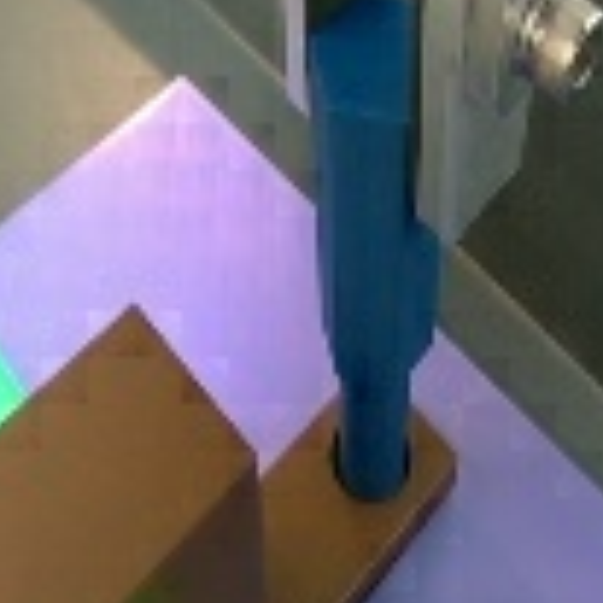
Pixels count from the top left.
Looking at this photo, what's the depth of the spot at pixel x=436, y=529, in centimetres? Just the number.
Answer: 21.6
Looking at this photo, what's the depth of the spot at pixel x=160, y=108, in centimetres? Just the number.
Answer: 28.3
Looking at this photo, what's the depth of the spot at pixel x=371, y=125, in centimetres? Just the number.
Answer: 14.3
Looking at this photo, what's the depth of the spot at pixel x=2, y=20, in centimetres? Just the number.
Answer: 38.5
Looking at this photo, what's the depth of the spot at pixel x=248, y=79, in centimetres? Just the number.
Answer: 37.0
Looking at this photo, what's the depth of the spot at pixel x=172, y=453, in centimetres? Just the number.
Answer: 13.6
